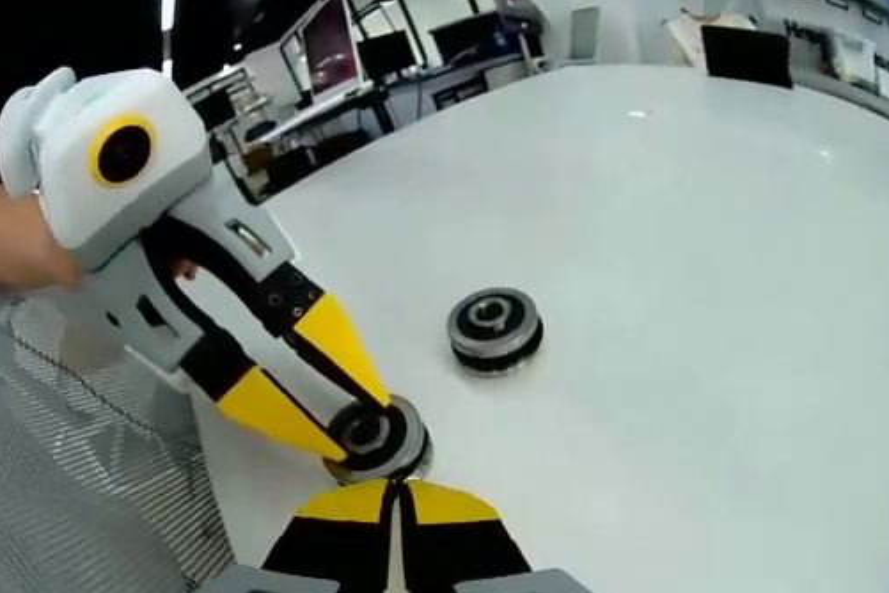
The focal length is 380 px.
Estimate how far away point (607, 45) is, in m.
1.633
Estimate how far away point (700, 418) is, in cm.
10.1
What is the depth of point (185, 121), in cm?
9.6
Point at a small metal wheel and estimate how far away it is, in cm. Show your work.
Location: (494, 324)
Edges: (453, 351), (534, 310)
Span in pixels = √((534 − 453)² + (351 − 310)²) = 91 px
Real span ≈ 4.0 cm
Distance = focal length × real span ÷ span in pixels = 380 × 4.0 ÷ 91 = 16.7 cm
